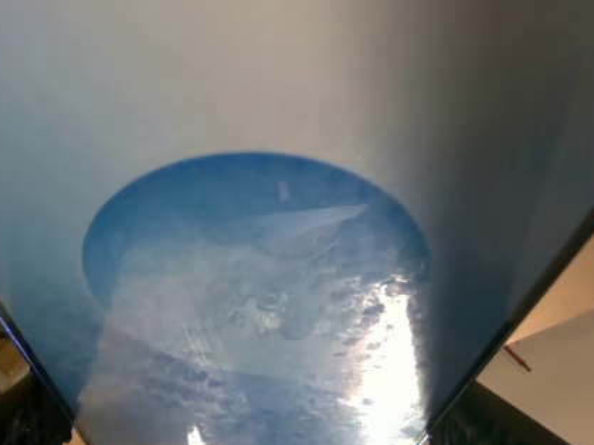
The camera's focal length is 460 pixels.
[request] From the spot at pixel 21,166, how far is the spot at pixel 489,271, in m? Reply in plain English.
[reply] The spot at pixel 489,271 lies at a distance from the spot at pixel 21,166 of about 0.061 m.
[request] camera to the spot at pixel 192,267 distance pls
Answer in m. Reply in plain English.
[reply] The estimated depth of the spot at pixel 192,267 from the camera is 0.062 m.
[request] Estimate how far from the lens the spot at pixel 47,380 is. Answer in m. Reply in plain English.
[reply] The depth at the spot at pixel 47,380 is 0.078 m.
[request] depth from camera for the spot at pixel 135,360
Answer in m. Reply in plain English.
[reply] The distance from the camera to the spot at pixel 135,360 is 0.075 m.
[request] Give the depth of the spot at pixel 21,166 relative to the camera. Answer in m. Reply in plain English.
[reply] In camera coordinates, the spot at pixel 21,166 has a depth of 0.052 m.
[request] What's the as-the-crow-flies distance from the spot at pixel 192,267 to the spot at pixel 47,380, in m? Reply in plain English.
[reply] The vector from the spot at pixel 192,267 to the spot at pixel 47,380 has a length of 0.041 m.
